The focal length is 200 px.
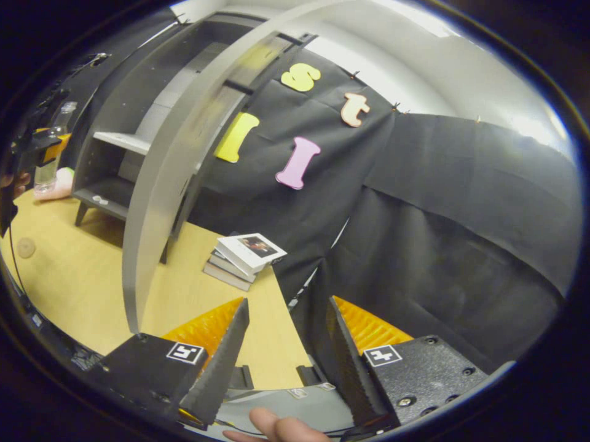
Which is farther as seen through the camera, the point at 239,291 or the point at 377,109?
the point at 377,109

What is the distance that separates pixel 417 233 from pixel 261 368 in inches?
34.78

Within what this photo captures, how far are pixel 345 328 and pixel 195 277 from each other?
507 mm

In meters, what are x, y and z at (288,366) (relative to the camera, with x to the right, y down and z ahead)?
(-0.010, 0.371, 0.334)

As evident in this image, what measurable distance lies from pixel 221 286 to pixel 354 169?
3.365 feet

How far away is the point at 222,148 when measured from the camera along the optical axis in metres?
0.83

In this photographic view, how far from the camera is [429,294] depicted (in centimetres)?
66.3

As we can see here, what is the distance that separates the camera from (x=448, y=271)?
640 millimetres

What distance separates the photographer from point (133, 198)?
90mm

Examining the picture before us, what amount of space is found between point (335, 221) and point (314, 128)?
0.63 m

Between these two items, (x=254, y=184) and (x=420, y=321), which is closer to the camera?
(x=420, y=321)

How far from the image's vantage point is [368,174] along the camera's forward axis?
47.08 inches

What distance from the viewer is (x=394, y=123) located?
44.57 inches

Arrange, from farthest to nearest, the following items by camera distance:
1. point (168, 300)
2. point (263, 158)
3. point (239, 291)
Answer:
point (263, 158), point (239, 291), point (168, 300)

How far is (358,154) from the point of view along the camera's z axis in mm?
1137

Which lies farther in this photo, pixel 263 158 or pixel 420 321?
pixel 263 158

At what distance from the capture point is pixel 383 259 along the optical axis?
0.92 m

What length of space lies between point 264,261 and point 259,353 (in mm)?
315

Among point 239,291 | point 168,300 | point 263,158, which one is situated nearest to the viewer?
point 168,300

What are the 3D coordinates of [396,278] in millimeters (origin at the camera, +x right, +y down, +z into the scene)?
(486, 307, 825)

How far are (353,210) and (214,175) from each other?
33.03 inches

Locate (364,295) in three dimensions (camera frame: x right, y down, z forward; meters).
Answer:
(0.365, 0.435, 0.918)

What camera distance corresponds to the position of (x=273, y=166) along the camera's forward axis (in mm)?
963
